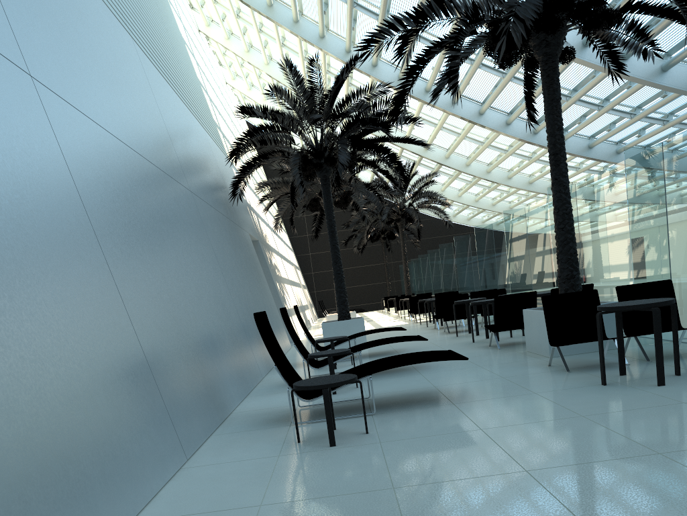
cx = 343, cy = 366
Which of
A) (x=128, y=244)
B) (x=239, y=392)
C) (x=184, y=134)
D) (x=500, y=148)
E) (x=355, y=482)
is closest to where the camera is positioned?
(x=355, y=482)

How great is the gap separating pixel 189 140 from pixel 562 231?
23.8 ft

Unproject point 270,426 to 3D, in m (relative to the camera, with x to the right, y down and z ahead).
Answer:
(-0.74, 0.60, 5.92)

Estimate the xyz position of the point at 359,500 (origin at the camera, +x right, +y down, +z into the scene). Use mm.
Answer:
(93, 788, 3447)

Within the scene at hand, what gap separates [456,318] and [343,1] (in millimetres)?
9603

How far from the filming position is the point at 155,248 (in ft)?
20.7

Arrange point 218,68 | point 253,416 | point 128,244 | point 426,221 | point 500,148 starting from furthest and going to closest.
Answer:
point 426,221 > point 218,68 > point 500,148 > point 253,416 > point 128,244

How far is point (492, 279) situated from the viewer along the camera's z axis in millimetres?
16331

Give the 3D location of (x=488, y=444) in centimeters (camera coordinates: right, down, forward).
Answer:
(106, 56, 426)

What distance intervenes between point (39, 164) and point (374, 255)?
34910mm

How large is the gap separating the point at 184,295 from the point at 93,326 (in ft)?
9.07

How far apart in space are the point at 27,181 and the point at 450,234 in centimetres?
3628

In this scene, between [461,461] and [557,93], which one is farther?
[557,93]

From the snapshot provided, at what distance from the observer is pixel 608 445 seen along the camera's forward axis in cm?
386

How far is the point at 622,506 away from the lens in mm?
2879

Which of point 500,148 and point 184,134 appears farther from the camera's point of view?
point 500,148

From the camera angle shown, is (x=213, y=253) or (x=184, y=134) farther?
(x=184, y=134)

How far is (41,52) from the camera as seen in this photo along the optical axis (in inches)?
196

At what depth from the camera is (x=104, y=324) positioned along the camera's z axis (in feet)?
14.0

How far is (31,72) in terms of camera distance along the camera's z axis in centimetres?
461

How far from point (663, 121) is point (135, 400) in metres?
17.7

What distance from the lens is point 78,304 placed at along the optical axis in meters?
3.96

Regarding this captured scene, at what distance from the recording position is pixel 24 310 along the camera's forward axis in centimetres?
325
